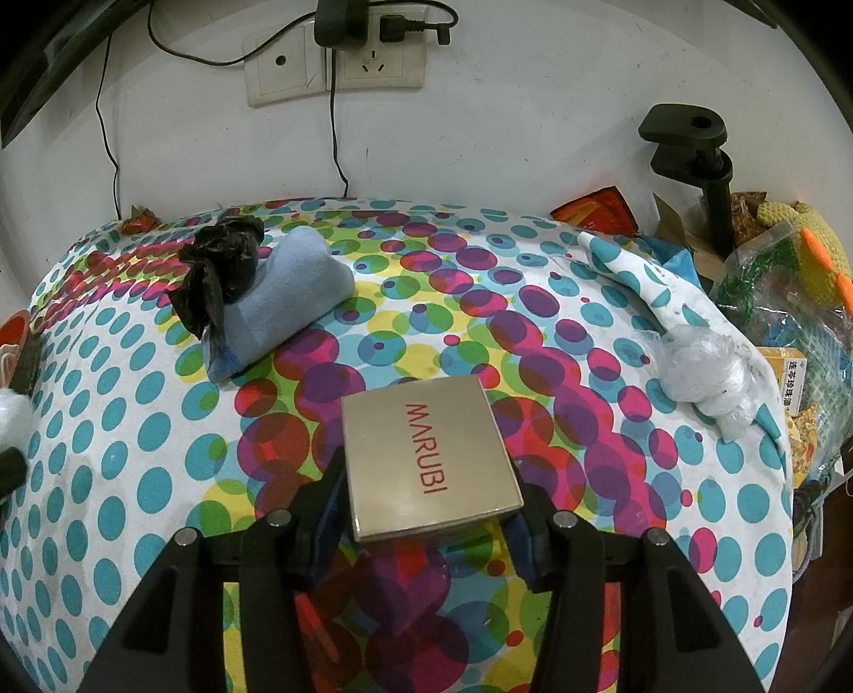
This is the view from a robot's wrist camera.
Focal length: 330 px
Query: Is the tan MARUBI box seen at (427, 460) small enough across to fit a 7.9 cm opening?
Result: yes
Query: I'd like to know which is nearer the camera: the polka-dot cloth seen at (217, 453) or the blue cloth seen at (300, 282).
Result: the polka-dot cloth
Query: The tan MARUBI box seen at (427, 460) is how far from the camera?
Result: approx. 8.4 cm
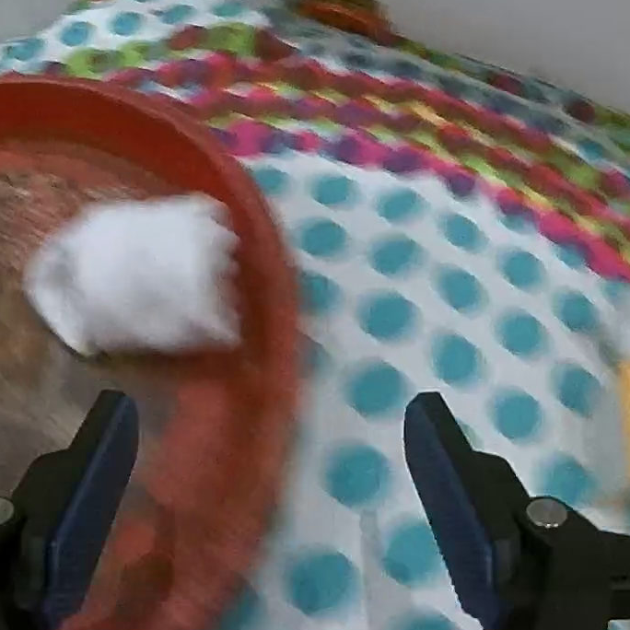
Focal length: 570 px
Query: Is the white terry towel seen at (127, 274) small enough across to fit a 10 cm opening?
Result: yes
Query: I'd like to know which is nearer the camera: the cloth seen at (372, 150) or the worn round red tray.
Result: the worn round red tray
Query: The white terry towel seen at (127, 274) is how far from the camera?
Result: approx. 18.8 cm
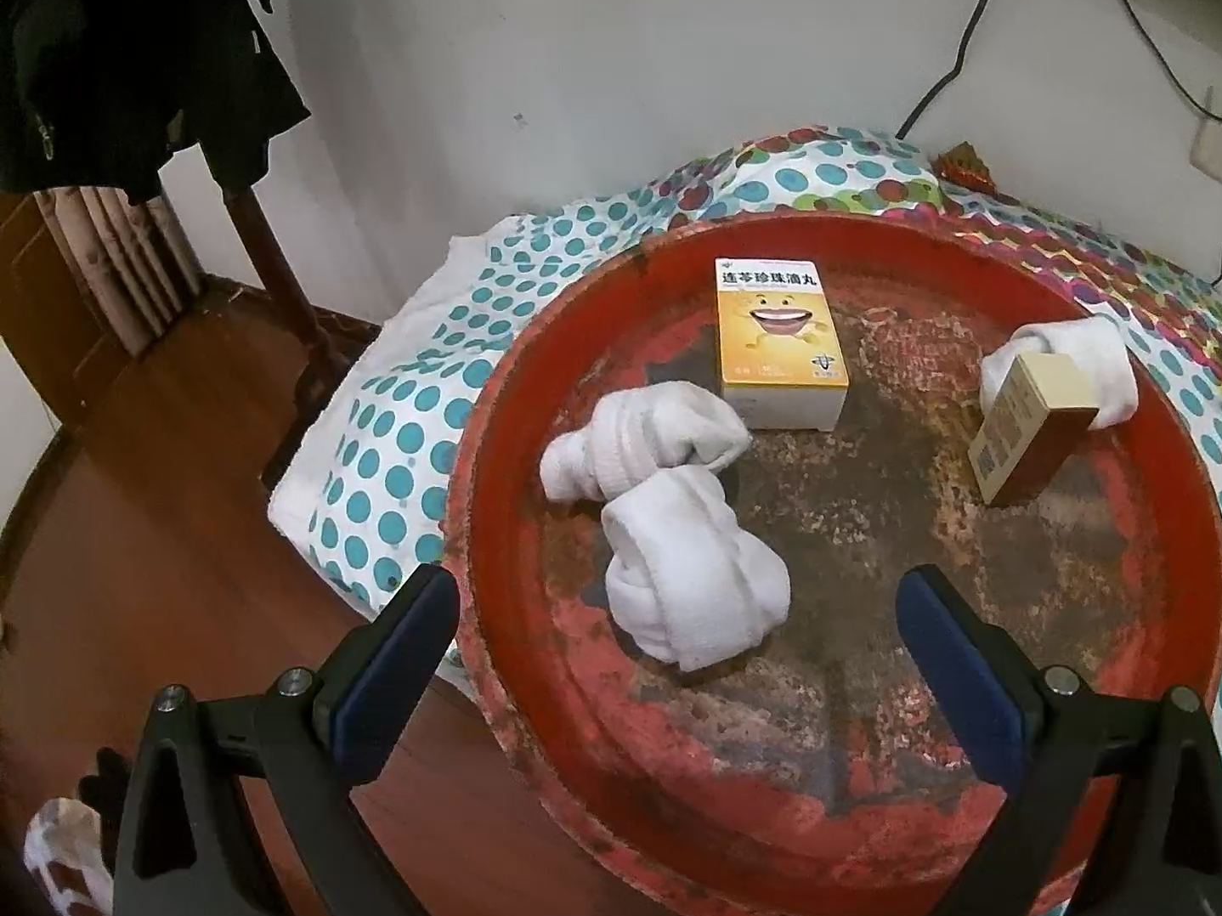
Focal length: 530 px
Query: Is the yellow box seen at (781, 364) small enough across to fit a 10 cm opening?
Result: yes
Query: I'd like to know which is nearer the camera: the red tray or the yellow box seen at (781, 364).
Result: the red tray
